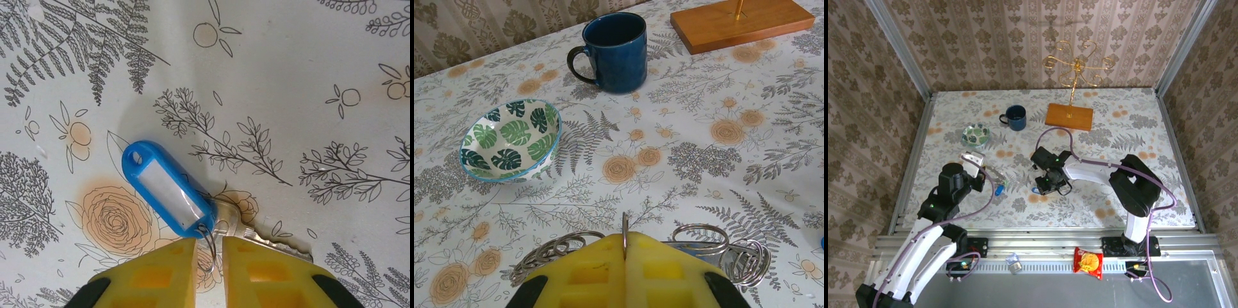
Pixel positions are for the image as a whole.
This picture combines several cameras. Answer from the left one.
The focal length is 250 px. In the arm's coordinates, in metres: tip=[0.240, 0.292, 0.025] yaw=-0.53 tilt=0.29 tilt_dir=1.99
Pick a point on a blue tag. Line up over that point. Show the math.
Blue tag: at (163, 193)
Spot straight below the gripper: (215, 232)
Offset right in the picture ≈ -0.022 m
Offset up in the picture ≈ 0.016 m
Picture right, in the arm's axes = (cos(yaw), sin(yaw)) = (cos(-0.53), sin(-0.53)) = (0.863, -0.506)
Picture up, in the arm's axes = (-sin(yaw), cos(yaw)) = (0.506, 0.863)
Move = offset right × picture right + offset up × picture up = -0.022 × (0.863, -0.506) + 0.016 × (0.506, 0.863) = (-0.011, 0.025) m
Target = tip + move = (0.240, 0.292) + (-0.011, 0.025) = (0.229, 0.317) m
Length of the move = √((-0.011)² + 0.025²) = 0.027 m
Lined up to begin with (within 0.02 m)? 0.027 ≥ 0.02, so no
